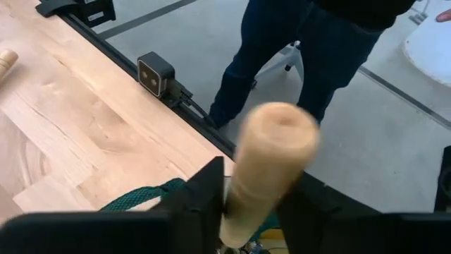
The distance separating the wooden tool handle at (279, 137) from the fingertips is 5.1 centimetres.
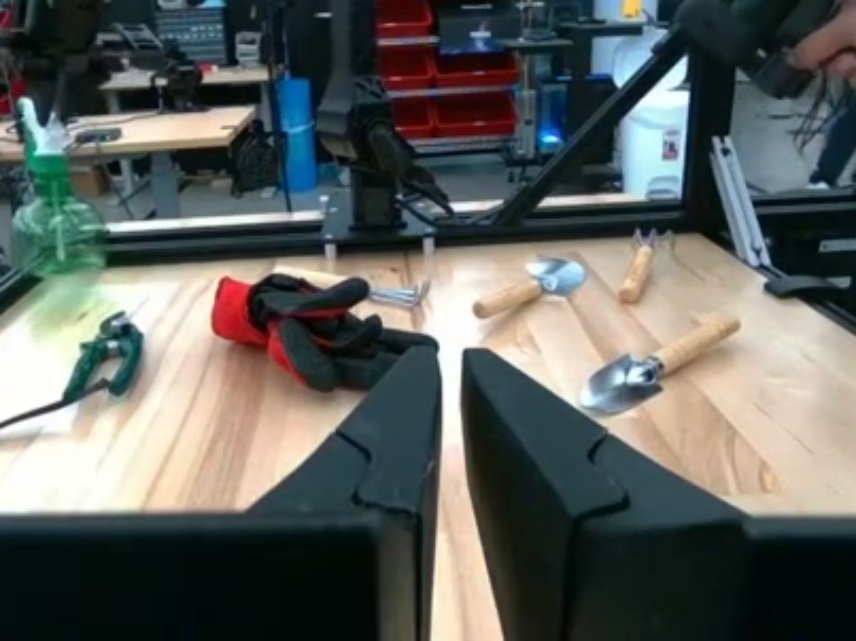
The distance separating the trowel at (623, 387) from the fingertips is 37.8 centimetres.
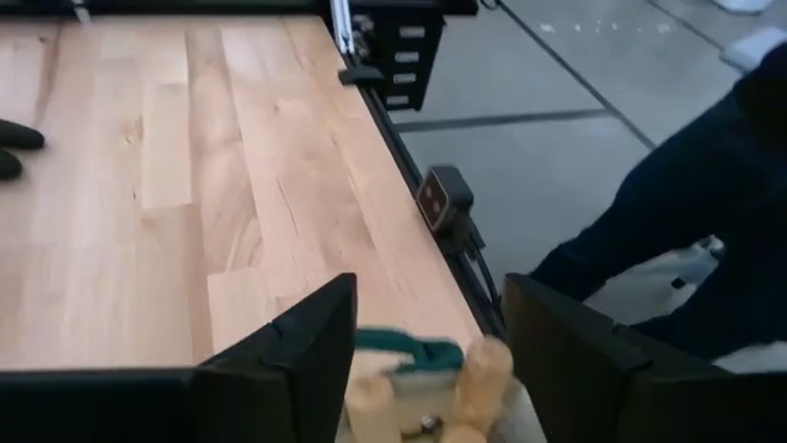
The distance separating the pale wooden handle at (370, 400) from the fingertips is 5.9 centimetres.
